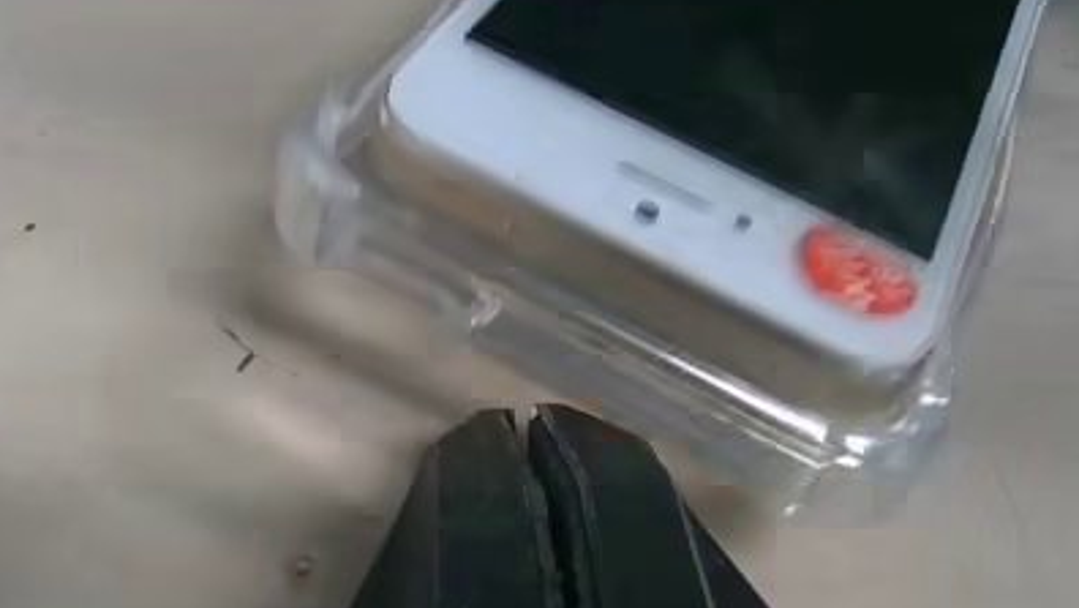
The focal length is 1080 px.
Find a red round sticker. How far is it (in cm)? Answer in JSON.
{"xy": [843, 268], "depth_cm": 10.3}
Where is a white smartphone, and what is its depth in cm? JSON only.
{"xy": [745, 64], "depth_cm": 11.8}
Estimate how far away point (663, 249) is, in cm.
10.2
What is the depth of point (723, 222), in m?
0.105
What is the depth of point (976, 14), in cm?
13.0
